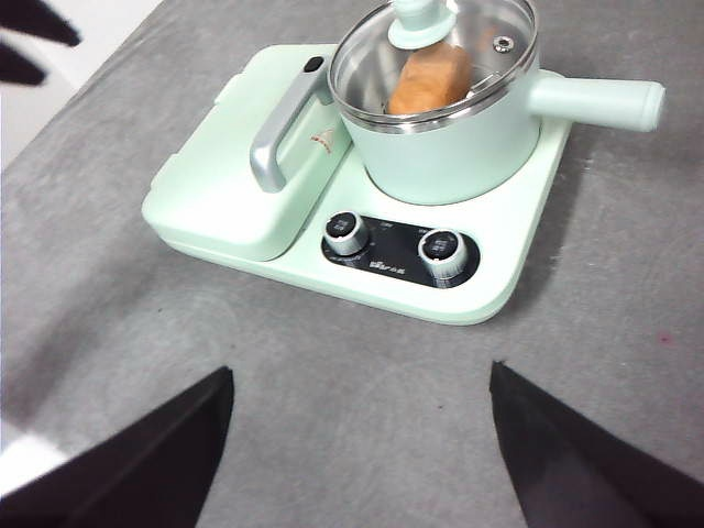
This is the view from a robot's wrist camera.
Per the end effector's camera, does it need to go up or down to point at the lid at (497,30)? up
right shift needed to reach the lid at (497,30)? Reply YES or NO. YES
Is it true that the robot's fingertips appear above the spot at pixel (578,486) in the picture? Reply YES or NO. YES
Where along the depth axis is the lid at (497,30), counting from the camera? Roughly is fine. 359mm
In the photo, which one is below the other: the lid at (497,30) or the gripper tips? the gripper tips
